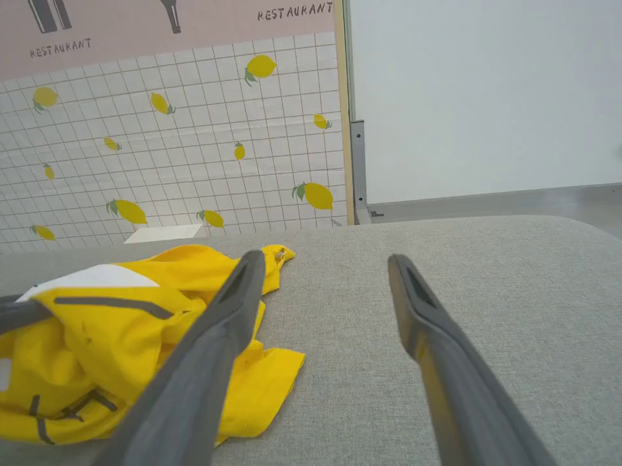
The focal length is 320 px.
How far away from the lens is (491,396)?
6.1cm

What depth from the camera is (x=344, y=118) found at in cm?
84.3

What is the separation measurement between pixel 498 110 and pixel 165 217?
1.10 metres

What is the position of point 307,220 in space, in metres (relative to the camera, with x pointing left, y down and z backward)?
(0.009, -0.039, -0.996)

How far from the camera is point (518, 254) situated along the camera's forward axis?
1.148ft

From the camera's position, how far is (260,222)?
100.8cm

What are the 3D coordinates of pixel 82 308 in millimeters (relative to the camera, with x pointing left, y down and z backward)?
(130, 43, -181)

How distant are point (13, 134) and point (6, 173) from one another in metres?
0.14

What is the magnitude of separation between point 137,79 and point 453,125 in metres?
0.93

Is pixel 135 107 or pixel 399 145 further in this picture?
pixel 399 145

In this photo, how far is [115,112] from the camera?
0.86 meters

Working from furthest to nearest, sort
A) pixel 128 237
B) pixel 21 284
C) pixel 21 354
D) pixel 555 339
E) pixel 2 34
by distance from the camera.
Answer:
pixel 128 237 > pixel 2 34 > pixel 21 284 > pixel 555 339 > pixel 21 354

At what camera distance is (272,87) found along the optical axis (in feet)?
2.66

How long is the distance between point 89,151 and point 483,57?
3.871 feet

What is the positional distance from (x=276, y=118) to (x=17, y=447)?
2.599ft

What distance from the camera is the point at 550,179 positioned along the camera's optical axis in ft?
3.56

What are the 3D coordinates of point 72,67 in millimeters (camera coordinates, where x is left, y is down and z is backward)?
(613, -427, -802)

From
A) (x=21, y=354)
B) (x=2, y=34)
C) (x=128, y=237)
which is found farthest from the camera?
(x=128, y=237)

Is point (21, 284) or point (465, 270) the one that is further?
point (21, 284)

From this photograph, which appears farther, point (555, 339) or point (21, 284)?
point (21, 284)

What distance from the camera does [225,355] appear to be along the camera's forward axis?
0.254 ft

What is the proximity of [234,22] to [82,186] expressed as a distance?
67.2 centimetres

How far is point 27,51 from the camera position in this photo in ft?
2.57
